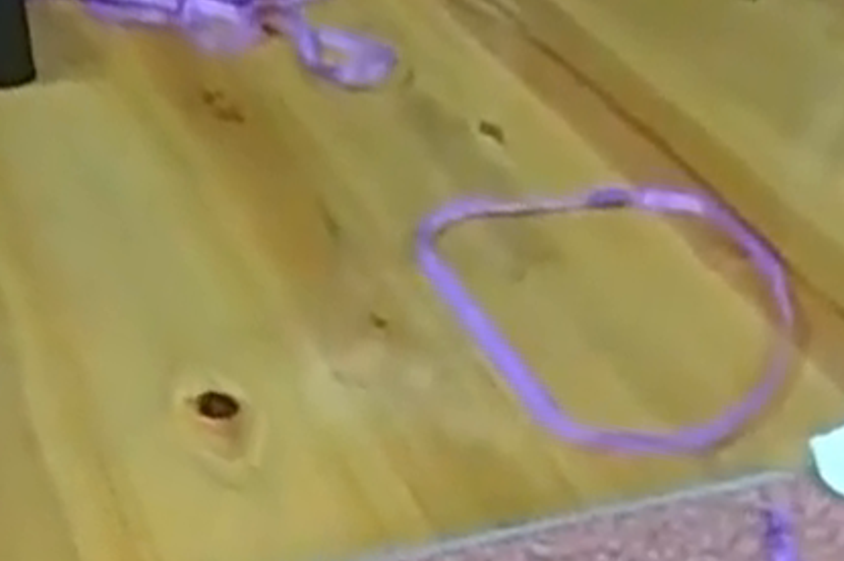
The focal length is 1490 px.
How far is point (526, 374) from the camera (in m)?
0.698
